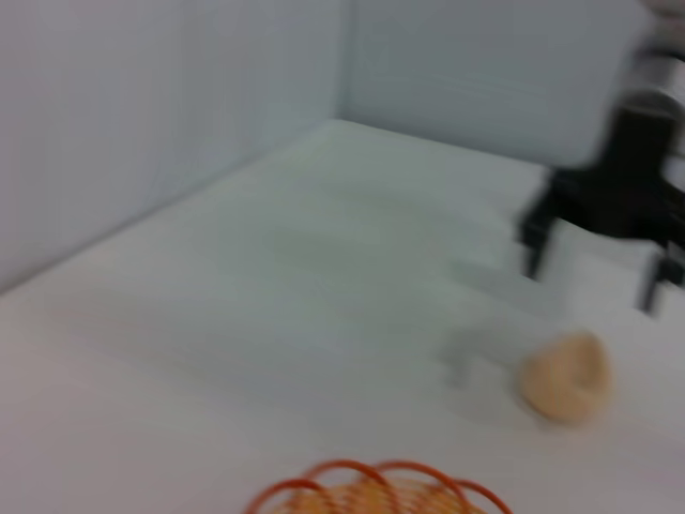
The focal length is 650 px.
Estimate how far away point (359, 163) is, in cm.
81.0
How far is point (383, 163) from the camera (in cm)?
82.1
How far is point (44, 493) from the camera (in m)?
0.328
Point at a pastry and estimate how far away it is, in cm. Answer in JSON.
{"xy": [565, 376], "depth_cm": 43.5}
